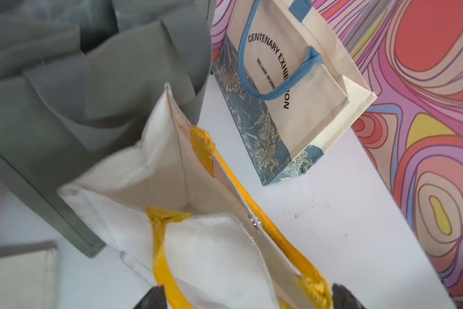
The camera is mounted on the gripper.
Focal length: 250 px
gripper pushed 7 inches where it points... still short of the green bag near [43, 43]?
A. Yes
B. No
B
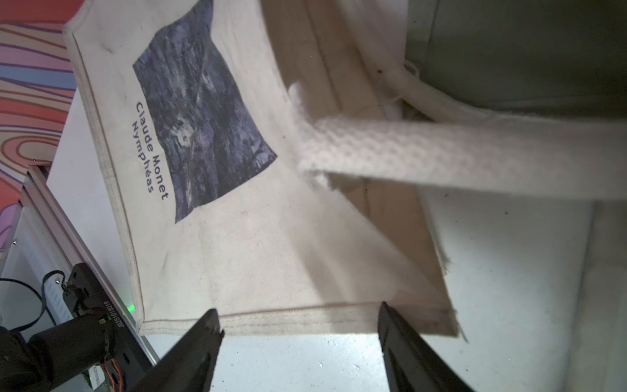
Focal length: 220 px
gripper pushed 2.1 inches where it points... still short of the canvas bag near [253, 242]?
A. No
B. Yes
B
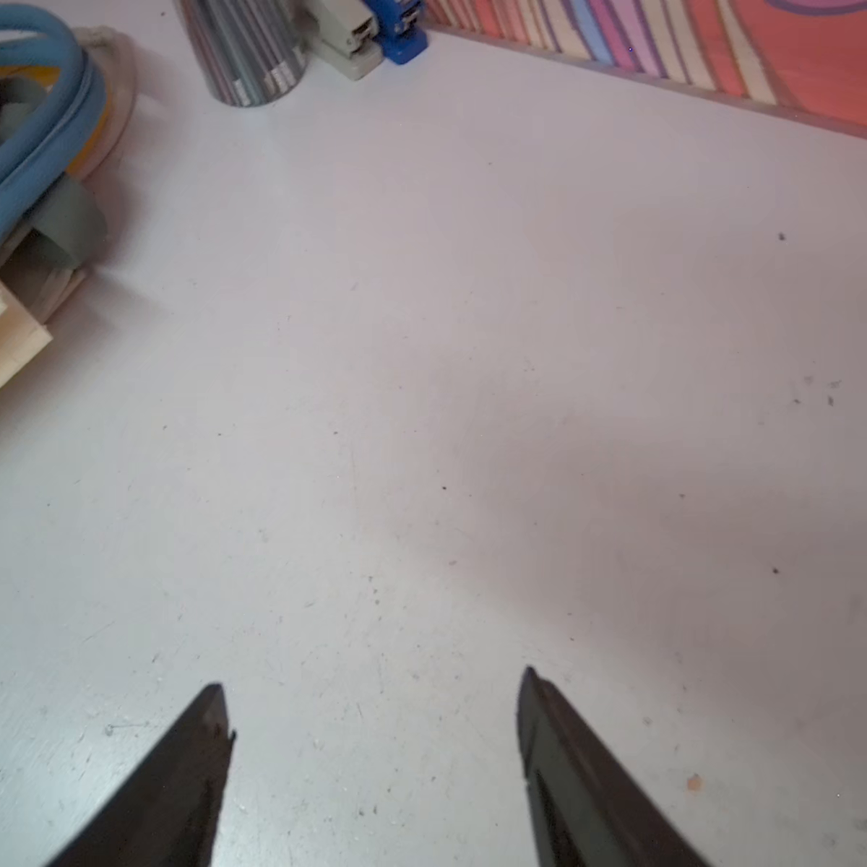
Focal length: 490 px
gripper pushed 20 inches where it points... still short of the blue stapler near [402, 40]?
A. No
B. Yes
A
